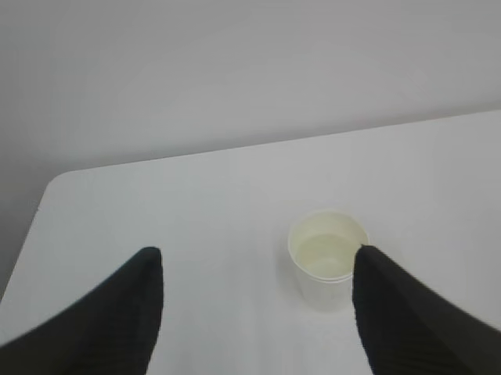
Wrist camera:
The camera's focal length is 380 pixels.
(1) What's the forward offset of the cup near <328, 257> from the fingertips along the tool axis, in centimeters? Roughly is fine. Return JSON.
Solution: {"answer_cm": 26}
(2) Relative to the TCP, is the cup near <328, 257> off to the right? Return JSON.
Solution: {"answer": true}
